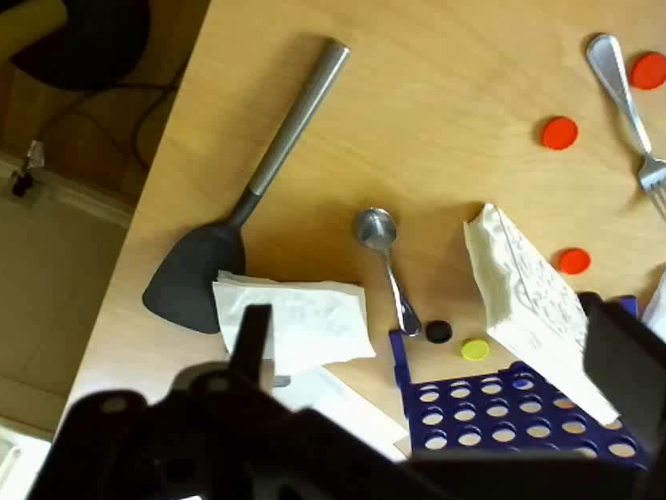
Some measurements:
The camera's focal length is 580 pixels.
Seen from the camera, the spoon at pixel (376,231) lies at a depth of 0.590 m.
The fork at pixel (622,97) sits 0.523 m from the camera.
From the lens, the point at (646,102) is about 0.529 m away.
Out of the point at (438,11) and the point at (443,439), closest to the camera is the point at (438,11).
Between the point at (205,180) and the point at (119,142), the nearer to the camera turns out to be the point at (205,180).
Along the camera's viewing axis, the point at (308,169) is 0.584 m out.
